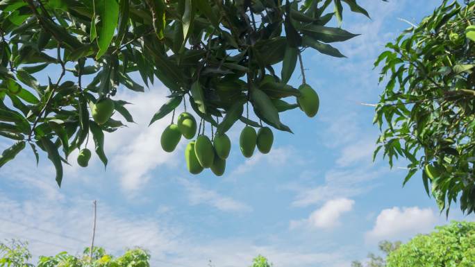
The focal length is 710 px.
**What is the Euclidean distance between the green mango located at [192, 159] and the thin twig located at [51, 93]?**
0.57 meters

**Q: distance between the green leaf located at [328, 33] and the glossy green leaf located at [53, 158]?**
1.09 meters

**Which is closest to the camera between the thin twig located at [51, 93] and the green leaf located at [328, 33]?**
the green leaf

